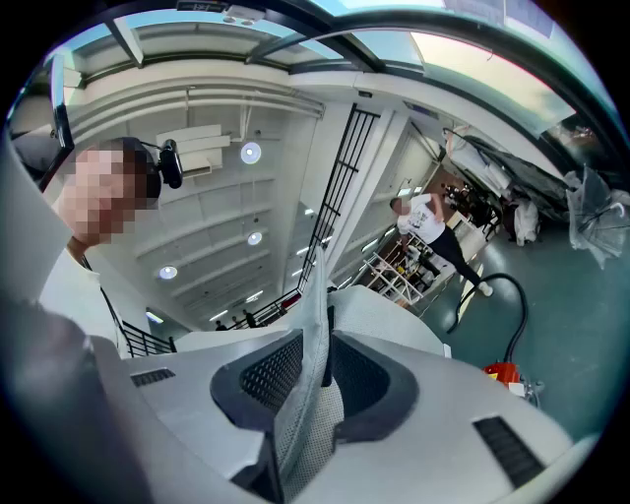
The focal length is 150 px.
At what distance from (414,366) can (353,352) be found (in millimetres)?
33

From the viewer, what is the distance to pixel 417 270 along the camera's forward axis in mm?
3935

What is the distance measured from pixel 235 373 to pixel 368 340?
0.075 metres

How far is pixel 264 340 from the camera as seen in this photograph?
0.081 m

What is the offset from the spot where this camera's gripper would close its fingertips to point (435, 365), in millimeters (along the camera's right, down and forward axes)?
(64, -1, -58)

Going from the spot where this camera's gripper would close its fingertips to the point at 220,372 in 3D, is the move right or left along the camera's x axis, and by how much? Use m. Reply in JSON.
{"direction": "left", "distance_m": 0.032}

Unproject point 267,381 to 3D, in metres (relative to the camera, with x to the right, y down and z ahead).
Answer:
(-0.025, 0.067, 0.063)

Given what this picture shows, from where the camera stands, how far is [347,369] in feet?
0.258

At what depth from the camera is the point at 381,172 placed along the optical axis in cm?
250.2

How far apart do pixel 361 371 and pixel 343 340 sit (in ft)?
0.071

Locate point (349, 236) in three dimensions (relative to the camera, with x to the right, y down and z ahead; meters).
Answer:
(0.933, -0.501, 3.847)

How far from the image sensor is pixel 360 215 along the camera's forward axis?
330.3cm

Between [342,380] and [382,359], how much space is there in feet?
0.155

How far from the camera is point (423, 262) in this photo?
12.500ft

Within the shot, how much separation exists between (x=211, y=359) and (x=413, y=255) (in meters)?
5.055

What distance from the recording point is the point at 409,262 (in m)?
4.158

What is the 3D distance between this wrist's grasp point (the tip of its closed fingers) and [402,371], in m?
0.073

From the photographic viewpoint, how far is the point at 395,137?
1.982 meters

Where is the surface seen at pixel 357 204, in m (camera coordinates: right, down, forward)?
(0.981, -1.173, 3.203)

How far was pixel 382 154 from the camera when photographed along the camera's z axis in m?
2.294

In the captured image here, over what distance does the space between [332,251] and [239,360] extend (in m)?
4.538
